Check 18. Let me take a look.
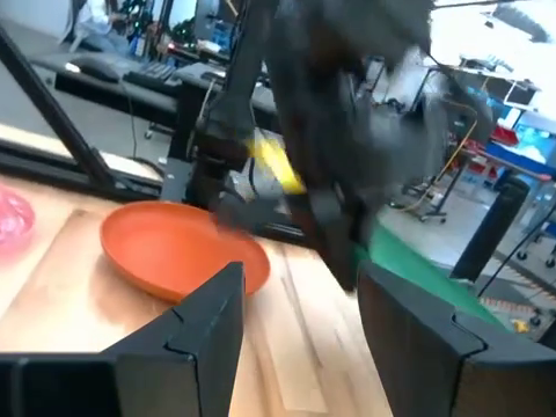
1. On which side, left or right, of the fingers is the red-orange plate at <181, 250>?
left
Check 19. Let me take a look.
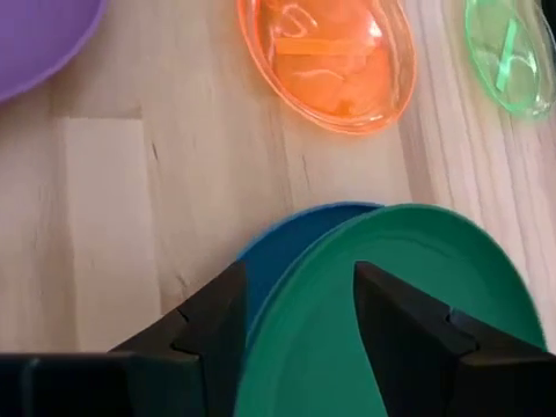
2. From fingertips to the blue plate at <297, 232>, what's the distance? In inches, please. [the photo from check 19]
5.2 inches
